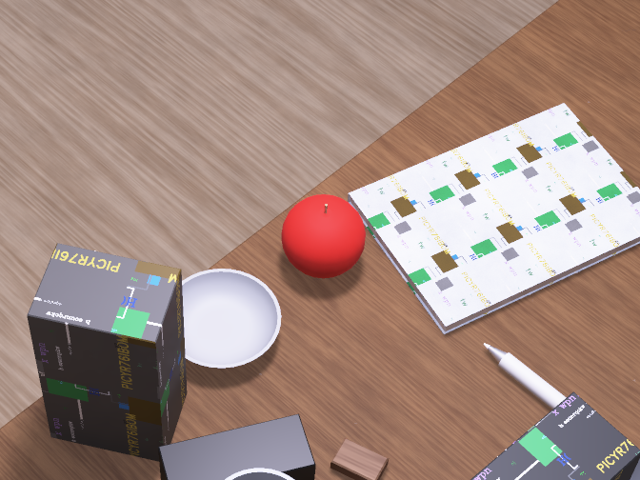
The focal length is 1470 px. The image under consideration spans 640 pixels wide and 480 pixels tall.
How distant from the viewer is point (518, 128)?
132.8 cm

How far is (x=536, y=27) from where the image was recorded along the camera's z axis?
1424 mm

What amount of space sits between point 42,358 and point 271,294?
0.741ft

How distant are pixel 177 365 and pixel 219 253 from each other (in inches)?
46.14

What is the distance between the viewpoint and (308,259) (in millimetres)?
1193

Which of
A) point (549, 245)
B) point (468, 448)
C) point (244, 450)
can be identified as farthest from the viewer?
point (549, 245)

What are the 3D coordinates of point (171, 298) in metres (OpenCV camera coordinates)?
(-0.102, 0.040, 1.012)

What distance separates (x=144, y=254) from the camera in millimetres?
2251

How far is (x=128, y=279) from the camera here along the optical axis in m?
1.017

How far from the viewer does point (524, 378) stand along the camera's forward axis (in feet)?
3.839

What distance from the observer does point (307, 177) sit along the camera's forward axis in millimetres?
2358

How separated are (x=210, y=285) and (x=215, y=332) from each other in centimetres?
4.2

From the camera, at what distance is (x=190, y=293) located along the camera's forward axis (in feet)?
3.947

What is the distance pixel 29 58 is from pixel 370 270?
139.3 centimetres

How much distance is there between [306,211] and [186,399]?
18.0 centimetres

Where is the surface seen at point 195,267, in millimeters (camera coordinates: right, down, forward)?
(-190, 41, 2241)

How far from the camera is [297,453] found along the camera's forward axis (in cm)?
104.2

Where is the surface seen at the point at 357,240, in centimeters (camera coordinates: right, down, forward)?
(3.1, 0.0, 119.9)

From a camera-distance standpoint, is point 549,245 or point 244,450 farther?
point 549,245

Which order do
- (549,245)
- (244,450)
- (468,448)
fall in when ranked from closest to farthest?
(244,450) → (468,448) → (549,245)

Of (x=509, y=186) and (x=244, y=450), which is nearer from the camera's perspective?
(x=244, y=450)

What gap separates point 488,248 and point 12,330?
1.095 meters
